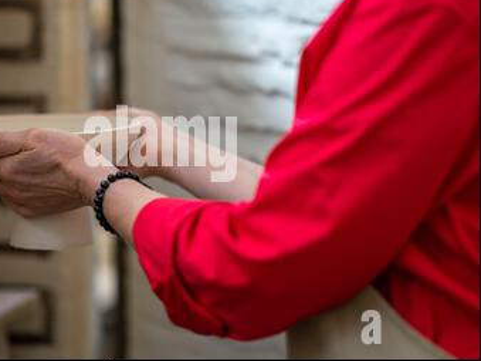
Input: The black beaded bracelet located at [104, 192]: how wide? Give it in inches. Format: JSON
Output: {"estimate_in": 2.4}
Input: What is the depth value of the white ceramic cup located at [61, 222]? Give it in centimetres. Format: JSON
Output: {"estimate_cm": 212.4}
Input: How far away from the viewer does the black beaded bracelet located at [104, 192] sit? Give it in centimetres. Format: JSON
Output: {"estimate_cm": 190.6}
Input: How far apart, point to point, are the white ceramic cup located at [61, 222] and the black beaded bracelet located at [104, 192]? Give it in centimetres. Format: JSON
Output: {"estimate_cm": 22.9}
